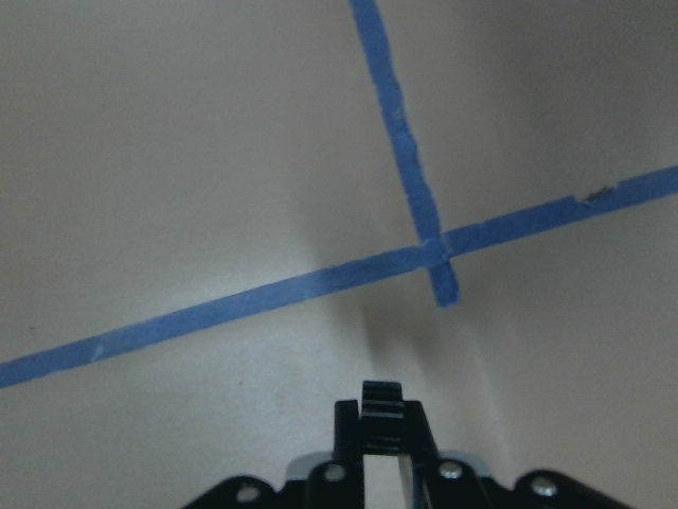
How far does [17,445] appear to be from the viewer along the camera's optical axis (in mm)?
204

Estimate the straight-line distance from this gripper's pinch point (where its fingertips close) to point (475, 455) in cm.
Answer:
4.8

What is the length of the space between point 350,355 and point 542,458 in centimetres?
8.5

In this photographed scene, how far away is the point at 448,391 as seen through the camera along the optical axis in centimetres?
19.1

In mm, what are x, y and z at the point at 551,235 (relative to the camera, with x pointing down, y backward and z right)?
(-7, -184, 79)

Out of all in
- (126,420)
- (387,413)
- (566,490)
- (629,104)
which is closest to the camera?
(566,490)

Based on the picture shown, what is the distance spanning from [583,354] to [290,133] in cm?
13.9

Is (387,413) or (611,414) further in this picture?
(611,414)

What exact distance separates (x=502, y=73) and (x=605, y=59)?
37 millimetres

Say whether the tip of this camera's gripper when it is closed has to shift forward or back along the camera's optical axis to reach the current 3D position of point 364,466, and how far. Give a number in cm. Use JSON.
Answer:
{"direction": "forward", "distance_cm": 3.6}

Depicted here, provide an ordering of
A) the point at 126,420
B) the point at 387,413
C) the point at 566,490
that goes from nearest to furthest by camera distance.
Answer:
the point at 566,490, the point at 387,413, the point at 126,420

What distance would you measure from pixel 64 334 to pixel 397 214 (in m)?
0.142

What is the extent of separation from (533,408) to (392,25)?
0.154m

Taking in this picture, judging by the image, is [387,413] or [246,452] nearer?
[387,413]

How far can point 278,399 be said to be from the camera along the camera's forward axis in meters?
0.196

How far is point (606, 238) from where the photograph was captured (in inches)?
7.22

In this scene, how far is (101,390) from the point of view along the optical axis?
20.0cm

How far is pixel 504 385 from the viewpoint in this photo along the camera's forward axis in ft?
0.623

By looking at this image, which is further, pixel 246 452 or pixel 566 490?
pixel 246 452

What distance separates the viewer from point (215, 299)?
194 mm

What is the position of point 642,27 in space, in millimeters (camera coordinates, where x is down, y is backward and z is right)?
(-82, -177, 109)

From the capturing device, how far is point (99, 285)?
0.645ft

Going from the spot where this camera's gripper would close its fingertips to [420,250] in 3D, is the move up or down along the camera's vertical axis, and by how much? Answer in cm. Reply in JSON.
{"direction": "up", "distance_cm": 5.9}

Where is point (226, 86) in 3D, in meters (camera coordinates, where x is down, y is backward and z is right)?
(-0.064, -0.187, -0.044)

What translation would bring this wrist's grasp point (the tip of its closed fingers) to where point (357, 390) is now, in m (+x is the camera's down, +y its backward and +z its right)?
(-0.004, -0.033, -0.005)

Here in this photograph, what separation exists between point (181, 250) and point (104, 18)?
0.307 ft

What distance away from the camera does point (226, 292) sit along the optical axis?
19.3 centimetres
